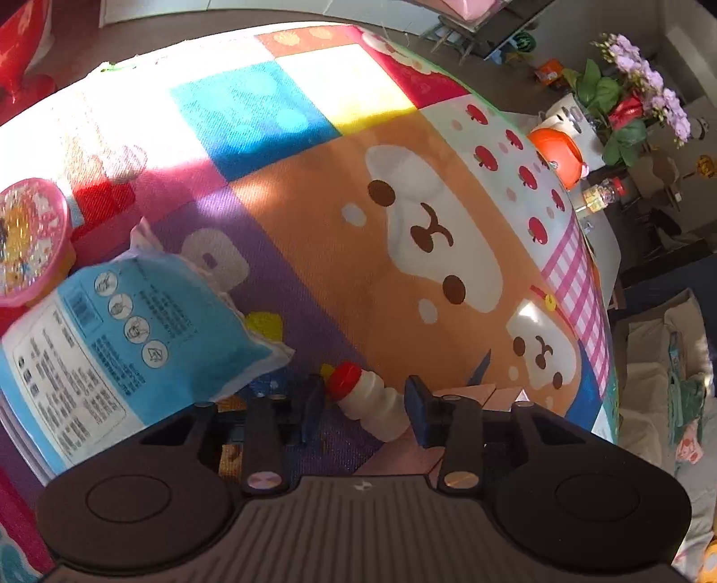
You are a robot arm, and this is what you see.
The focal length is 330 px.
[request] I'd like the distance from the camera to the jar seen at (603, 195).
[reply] About 31.8 in
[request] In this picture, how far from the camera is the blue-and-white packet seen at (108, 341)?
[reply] About 3.4 in
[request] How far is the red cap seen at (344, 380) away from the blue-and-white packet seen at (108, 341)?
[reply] About 4.1 in
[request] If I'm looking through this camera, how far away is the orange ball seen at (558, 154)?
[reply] About 21.6 in
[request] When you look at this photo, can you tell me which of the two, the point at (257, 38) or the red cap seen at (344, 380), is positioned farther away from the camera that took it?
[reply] The point at (257, 38)
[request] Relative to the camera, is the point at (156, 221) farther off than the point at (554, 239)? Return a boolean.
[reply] False
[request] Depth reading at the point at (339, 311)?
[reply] About 7.3 in
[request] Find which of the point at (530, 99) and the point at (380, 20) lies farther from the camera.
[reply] The point at (530, 99)
